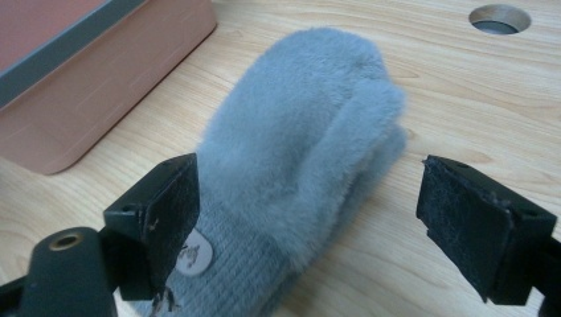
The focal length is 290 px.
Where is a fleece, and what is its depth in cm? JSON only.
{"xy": [301, 148], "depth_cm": 15.4}
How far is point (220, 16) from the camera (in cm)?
35.2
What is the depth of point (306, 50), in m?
0.184
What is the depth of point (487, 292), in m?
0.069
